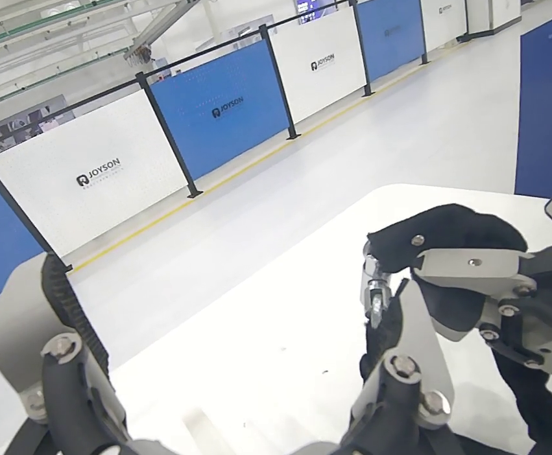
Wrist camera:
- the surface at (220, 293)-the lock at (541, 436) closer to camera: The lock at (541, 436).
